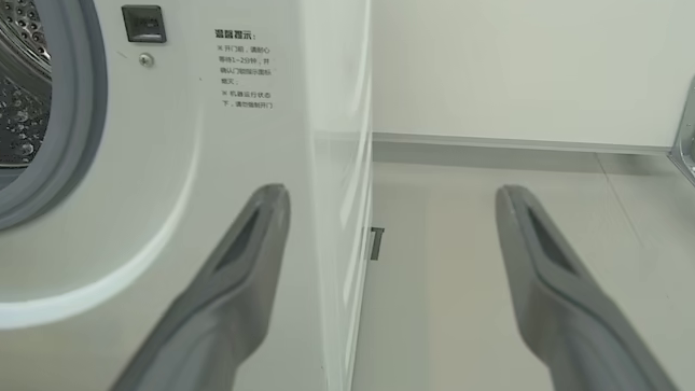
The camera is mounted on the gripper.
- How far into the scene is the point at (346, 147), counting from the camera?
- 18.9 inches from the camera.
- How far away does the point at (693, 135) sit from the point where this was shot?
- Around 38.2 inches.
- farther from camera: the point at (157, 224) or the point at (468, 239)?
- The farther one is the point at (468, 239).
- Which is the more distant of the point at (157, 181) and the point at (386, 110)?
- That's the point at (386, 110).
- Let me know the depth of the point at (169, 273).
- The camera is 15.4 inches from the point at (169, 273).
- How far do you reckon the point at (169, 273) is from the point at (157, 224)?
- That's roughly 1.4 inches.
